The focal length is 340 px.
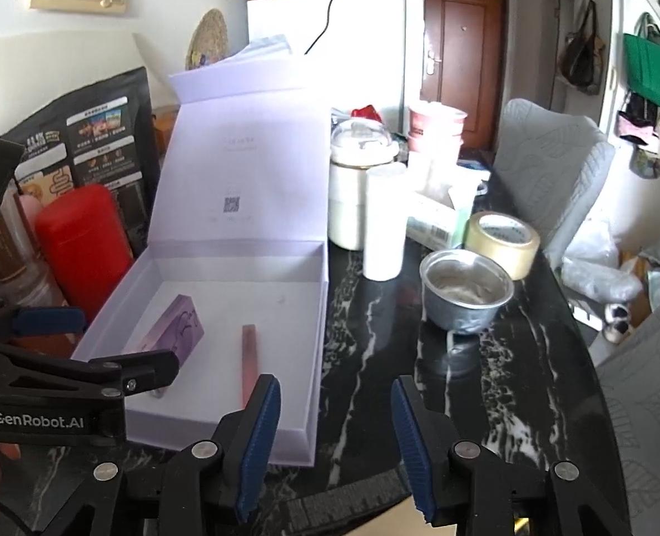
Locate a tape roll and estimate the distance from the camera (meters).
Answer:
(505, 242), 0.384 meters

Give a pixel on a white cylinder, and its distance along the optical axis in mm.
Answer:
(385, 220), 365 mm

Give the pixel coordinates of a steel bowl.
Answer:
[466,292]

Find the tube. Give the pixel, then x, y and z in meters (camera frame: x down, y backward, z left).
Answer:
(249, 353), at (0.078, -0.300, 0.074)

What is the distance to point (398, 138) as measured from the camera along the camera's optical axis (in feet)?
2.672

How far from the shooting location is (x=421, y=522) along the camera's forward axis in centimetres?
15.5

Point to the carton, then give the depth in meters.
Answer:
[177, 328], 0.289 meters

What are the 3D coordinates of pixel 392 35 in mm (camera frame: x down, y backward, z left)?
(-658, -790, -169)

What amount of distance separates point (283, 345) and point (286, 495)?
14.7 cm

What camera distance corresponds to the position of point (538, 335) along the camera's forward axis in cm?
32.4

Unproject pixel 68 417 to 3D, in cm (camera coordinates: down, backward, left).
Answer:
(4.4, -7.6, 8.2)

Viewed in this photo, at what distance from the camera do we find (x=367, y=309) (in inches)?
14.48

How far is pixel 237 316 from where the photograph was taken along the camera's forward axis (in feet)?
1.167

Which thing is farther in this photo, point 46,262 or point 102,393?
point 46,262

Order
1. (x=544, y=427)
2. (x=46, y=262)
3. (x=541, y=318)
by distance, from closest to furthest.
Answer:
(x=544, y=427), (x=46, y=262), (x=541, y=318)

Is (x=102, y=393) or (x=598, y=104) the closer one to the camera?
(x=102, y=393)

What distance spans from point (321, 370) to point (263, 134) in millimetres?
292

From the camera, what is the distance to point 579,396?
25.4 cm

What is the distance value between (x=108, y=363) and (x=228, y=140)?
0.358 metres

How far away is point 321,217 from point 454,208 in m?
0.170

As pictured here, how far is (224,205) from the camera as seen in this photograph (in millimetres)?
384

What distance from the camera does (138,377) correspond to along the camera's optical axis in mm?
124
